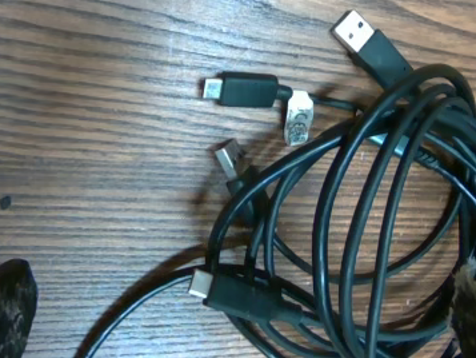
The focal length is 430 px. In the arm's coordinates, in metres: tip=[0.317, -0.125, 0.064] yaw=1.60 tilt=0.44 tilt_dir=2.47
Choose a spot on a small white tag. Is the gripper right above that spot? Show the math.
Small white tag: pixel (299, 115)
Where the gripper would land: (191, 199)
Error right in the picture ≈ 0.040 m
Error up in the picture ≈ 0.032 m
Picture right, in the arm's axes = (cos(yaw), sin(yaw)) = (cos(1.60), sin(1.60)) = (-0.029, 1.000)
Picture up, in the arm's axes = (-sin(yaw), cos(yaw)) = (-1.000, -0.029)
Move = error right × picture right + error up × picture up = 0.040 × (-0.029, 1.000) + 0.032 × (-1.000, -0.029) = (-0.033, 0.039) m
Goal = tip + move = (0.317, -0.125) + (-0.033, 0.039) = (0.284, -0.086) m
Length of the move = √((-0.033)² + 0.039²) = 0.051 m
Lined up (within 0.02 m)? 0.051 ≥ 0.02, so no
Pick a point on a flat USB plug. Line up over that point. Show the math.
Flat USB plug: pixel (370, 40)
Where the gripper would land: (191, 199)
Error right in the picture ≈ 0.069 m
Error up in the picture ≈ 0.061 m
Picture right, in the arm's axes = (cos(yaw), sin(yaw)) = (cos(1.60), sin(1.60)) = (-0.029, 1.000)
Picture up, in the arm's axes = (-sin(yaw), cos(yaw)) = (-1.000, -0.029)
Move = error right × picture right + error up × picture up = 0.069 × (-0.029, 1.000) + 0.061 × (-1.000, -0.029) = (-0.063, 0.067) m
Goal = tip + move = (0.317, -0.125) + (-0.063, 0.067) = (0.254, -0.058) m
Length of the move = √((-0.063)² + 0.067²) = 0.092 m
Already lined up (within 0.02 m)? 0.092 ≥ 0.02, so no
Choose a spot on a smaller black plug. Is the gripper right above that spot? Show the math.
Smaller black plug: pixel (239, 91)
Where the gripper would land: (191, 199)
Error right in the picture ≈ 0.016 m
Error up in the picture ≈ 0.042 m
Picture right, in the arm's axes = (cos(yaw), sin(yaw)) = (cos(1.60), sin(1.60)) = (-0.029, 1.000)
Picture up, in the arm's axes = (-sin(yaw), cos(yaw)) = (-1.000, -0.029)
Move = error right × picture right + error up × picture up = 0.016 × (-0.029, 1.000) + 0.042 × (-1.000, -0.029) = (-0.042, 0.015) m
Goal = tip + move = (0.317, -0.125) + (-0.042, 0.015) = (0.275, -0.110) m
Length of the move = √((-0.042)² + 0.015²) = 0.045 m
Lined up (within 0.02 m)? 0.045 ≥ 0.02, so no
